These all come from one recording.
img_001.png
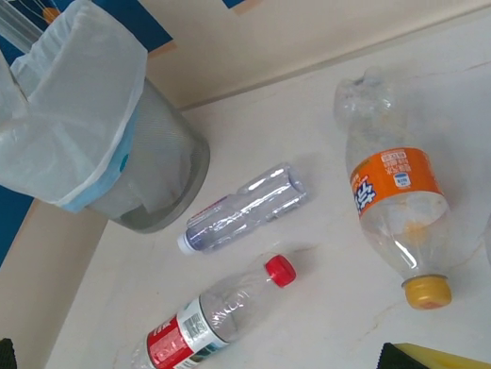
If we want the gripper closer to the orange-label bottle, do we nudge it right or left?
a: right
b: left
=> a
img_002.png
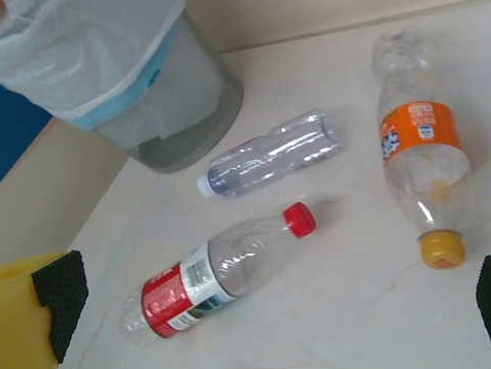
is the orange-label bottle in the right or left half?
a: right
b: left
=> a
